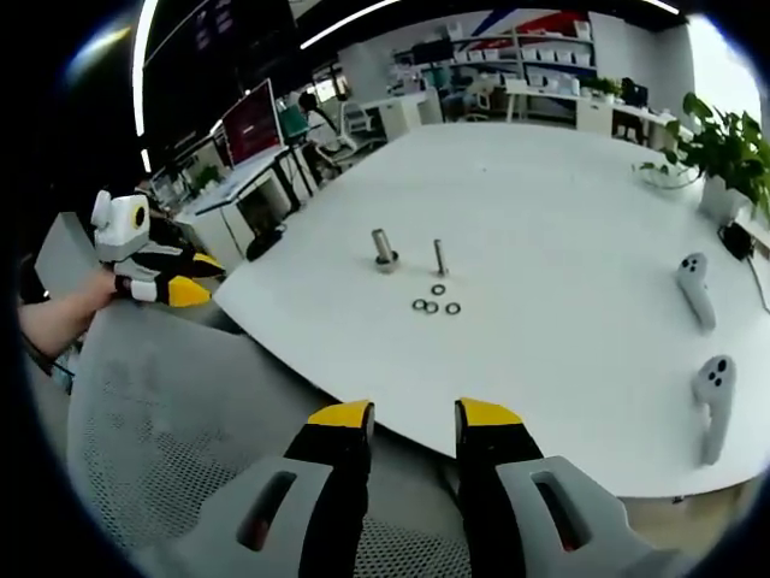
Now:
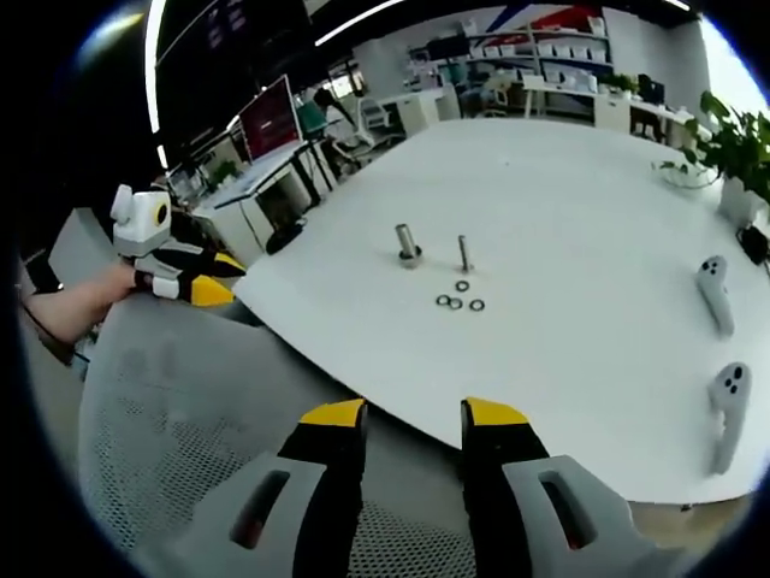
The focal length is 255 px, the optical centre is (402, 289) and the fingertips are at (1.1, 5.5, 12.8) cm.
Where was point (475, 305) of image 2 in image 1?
[451, 309]
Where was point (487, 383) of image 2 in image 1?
[467, 387]
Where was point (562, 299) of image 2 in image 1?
[539, 301]
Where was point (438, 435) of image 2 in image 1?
[419, 440]
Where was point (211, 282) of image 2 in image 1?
[188, 282]
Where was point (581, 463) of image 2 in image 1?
[575, 463]
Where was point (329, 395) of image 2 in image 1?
[310, 403]
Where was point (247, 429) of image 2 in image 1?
[229, 439]
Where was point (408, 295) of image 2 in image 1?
[385, 301]
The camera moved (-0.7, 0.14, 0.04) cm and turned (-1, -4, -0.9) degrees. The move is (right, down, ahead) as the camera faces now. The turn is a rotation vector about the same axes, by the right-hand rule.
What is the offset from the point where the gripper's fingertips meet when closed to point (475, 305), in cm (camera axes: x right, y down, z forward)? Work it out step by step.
In image 1: (451, 309)
Lens distortion: small
Corrected for the turn = (451, 309) rotated by (1, 4, 0.9) degrees = (469, 306)
Shift in x = 469 − 475 = -6 px, too small to triangulate
Estimated depth ≈ 30.8 cm
Right of the camera ≈ 9.0 cm
Down from the camera ≈ 2.0 cm
Offset = (right, down, depth) − fingertips = (9.0, 2.0, 30.8) − (1.1, 5.5, 12.8) = (7.9, -3.5, 18.0) cm
Between the fingers? no
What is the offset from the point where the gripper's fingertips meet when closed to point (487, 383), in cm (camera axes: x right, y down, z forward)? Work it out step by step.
In image 1: (467, 387)
Lens distortion: small
Corrected for the turn = (467, 387) rotated by (1, 4, 0.9) degrees = (484, 385)
Shift in x = 484 − 487 = -3 px, too small to triangulate
Estimated depth ≈ 23.9 cm
Right of the camera ≈ 8.7 cm
Down from the camera ≈ 9.7 cm
Offset = (right, down, depth) − fingertips = (8.7, 9.7, 23.9) − (1.1, 5.5, 12.8) = (7.6, 4.2, 11.1) cm
Between the fingers? no
